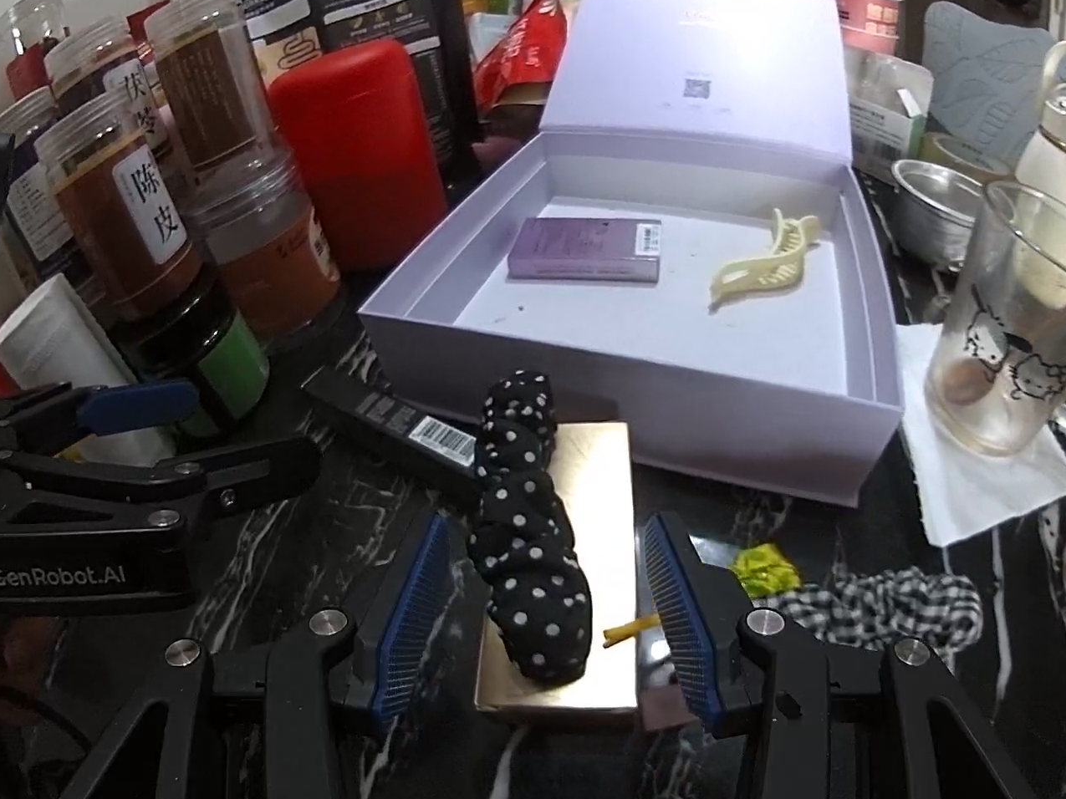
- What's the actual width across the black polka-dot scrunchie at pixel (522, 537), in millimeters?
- The breadth of the black polka-dot scrunchie at pixel (522, 537) is about 28 millimetres.
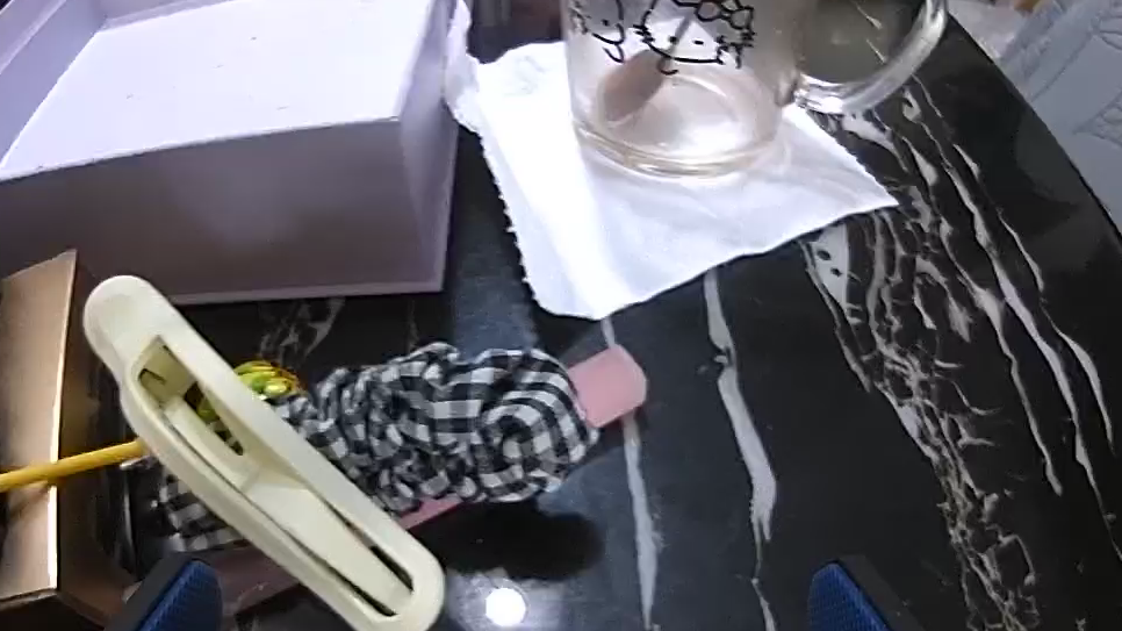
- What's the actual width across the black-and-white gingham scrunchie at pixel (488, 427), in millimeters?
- The breadth of the black-and-white gingham scrunchie at pixel (488, 427) is about 30 millimetres.
